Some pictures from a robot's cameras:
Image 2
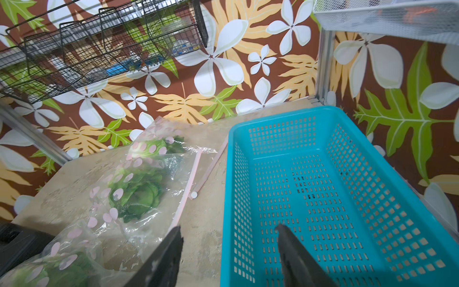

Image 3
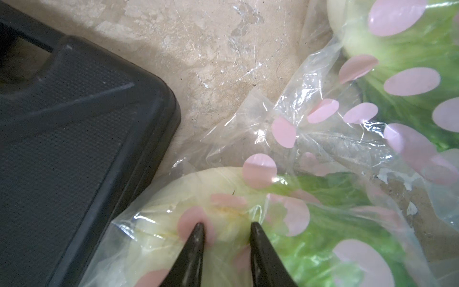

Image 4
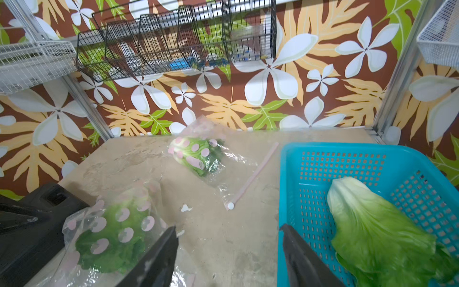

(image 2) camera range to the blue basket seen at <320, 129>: 40 cm
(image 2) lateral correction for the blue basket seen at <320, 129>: right
